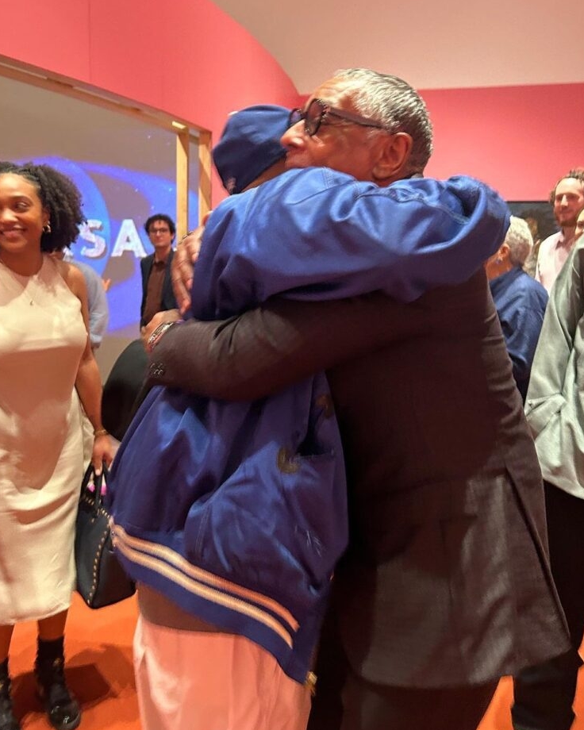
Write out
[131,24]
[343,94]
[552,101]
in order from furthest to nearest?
1. [552,101]
2. [131,24]
3. [343,94]

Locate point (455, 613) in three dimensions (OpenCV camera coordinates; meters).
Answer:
(0.22, 0.33, 0.91)

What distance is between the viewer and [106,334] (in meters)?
6.07

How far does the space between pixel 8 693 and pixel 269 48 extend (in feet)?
21.6

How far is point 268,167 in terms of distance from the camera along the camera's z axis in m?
1.11

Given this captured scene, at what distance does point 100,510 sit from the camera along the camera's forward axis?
2101 mm

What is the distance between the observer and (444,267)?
81 cm

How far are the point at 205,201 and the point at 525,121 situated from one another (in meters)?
3.30

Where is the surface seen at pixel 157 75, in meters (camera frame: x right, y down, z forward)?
(-0.87, -1.86, 4.35)

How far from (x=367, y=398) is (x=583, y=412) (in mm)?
992

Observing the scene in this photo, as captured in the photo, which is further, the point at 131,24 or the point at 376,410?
the point at 131,24

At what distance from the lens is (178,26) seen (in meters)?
4.55

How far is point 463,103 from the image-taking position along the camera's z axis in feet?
21.5

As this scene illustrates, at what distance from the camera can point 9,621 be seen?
2.03 m

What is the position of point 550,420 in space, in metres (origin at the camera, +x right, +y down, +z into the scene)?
(0.66, 0.14, 1.74)

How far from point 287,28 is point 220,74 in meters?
2.24

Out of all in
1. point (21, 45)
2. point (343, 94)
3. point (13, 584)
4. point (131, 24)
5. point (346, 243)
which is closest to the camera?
point (346, 243)

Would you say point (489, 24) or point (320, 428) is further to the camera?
point (489, 24)

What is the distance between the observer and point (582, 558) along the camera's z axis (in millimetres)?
1779

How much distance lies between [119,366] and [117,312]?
4745mm

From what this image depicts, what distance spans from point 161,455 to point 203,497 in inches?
3.0

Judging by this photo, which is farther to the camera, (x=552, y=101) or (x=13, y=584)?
(x=552, y=101)

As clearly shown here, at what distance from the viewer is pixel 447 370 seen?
3.01ft
